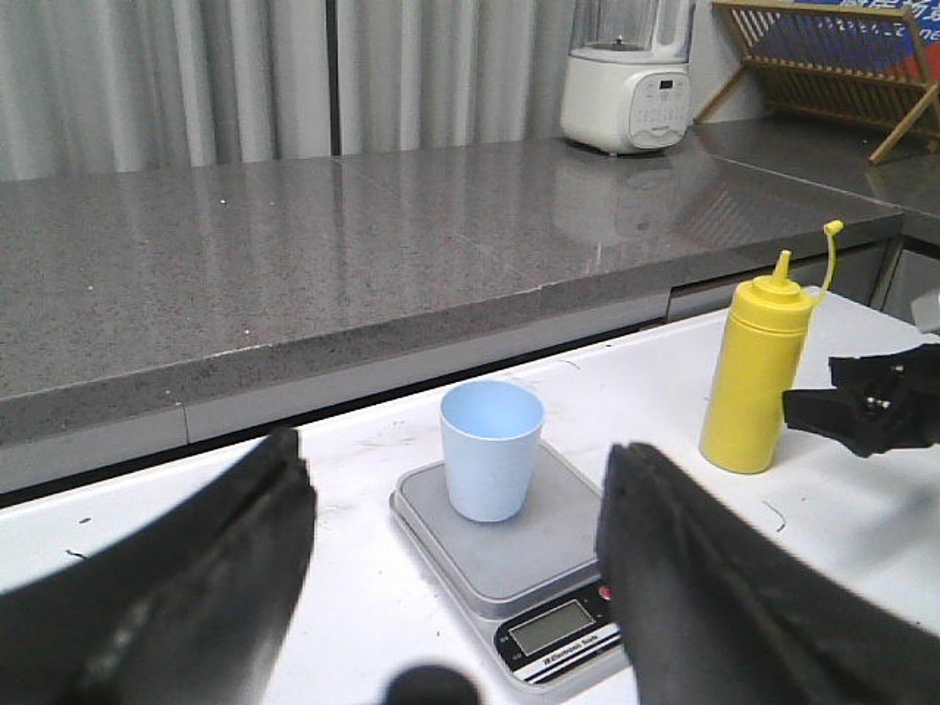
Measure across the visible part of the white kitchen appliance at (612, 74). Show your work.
Actual size ~ 21.8 cm
Edge pixels: (567, 73), (687, 78)
Size in the image = sqrt((687 - 567)**2 + (78 - 73)**2) = 120 px
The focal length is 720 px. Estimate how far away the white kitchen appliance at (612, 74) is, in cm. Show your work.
Depth = focal length * actual size / size in the image = 720 * 21.8 / 120 = 130.8 cm
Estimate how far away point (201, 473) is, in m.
0.623
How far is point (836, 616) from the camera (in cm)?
6.9
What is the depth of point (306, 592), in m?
0.510
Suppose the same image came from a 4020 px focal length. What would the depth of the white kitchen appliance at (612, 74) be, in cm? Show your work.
Depth = focal length * actual size / size in the image = 4020 * 21.8 / 120 = 730.3 cm
